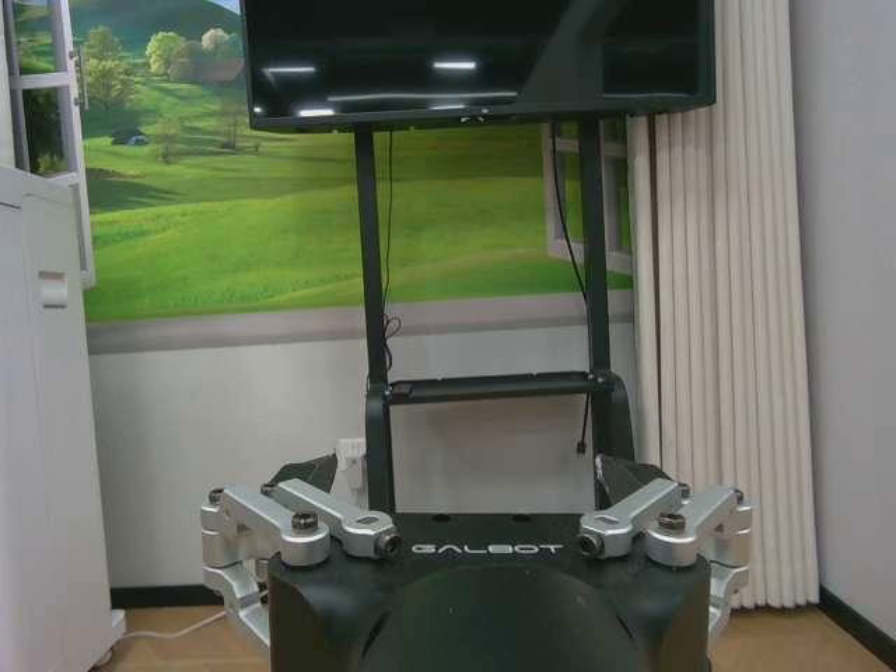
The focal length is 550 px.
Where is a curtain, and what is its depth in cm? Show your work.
Position in the image: (720, 280)
Edges: (634, 309), (802, 301)
Apparent size = √((802 − 634)² + (309 − 301)²) = 168 px
Actual size ≈ 36.6 cm
Distance = focal length × actual size / apparent size = 550 × 36.6 / 168 = 119.8 cm
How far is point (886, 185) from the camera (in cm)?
101.9
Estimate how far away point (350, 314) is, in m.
1.384
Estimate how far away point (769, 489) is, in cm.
123.1
